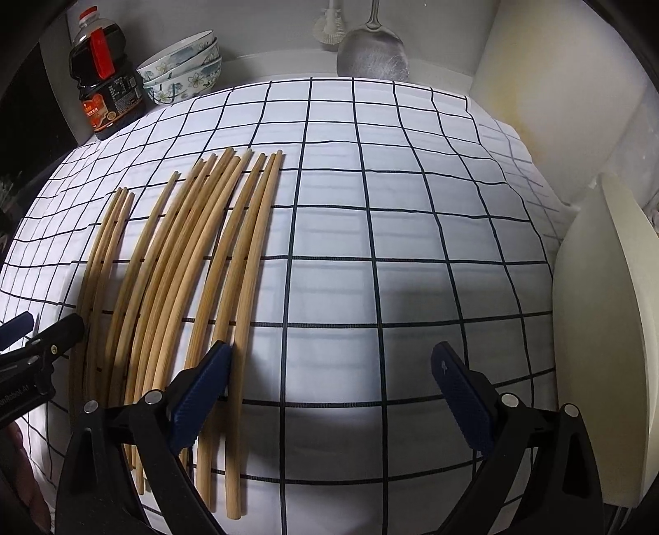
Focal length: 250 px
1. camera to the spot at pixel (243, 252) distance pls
140mm
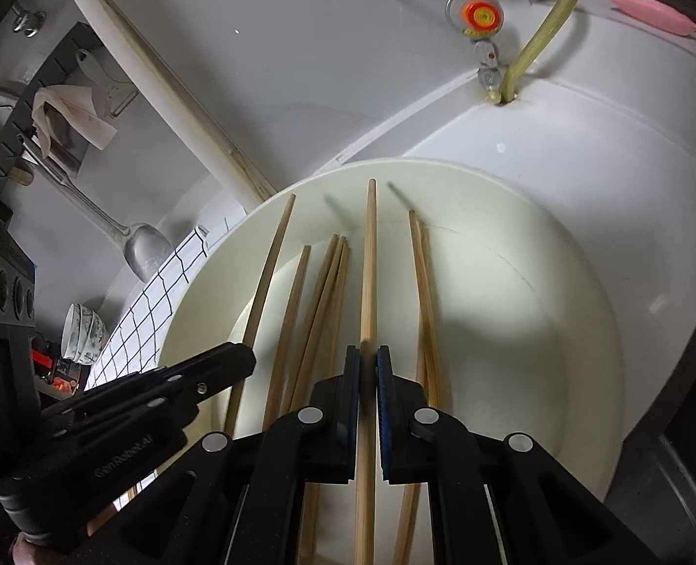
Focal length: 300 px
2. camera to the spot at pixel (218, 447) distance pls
63mm
